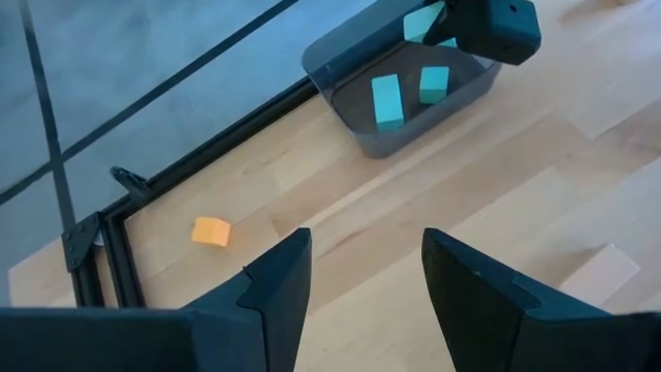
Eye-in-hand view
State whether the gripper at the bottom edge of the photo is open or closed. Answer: Open
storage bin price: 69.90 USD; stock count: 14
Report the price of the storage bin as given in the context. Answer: 69.90 USD
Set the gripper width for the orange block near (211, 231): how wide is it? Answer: 4.3 centimetres
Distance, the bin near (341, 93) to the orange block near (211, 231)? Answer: 23.9 centimetres
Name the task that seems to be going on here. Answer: Sorting blocks into a bin
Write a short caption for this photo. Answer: Robot workspace with blocks and a bin
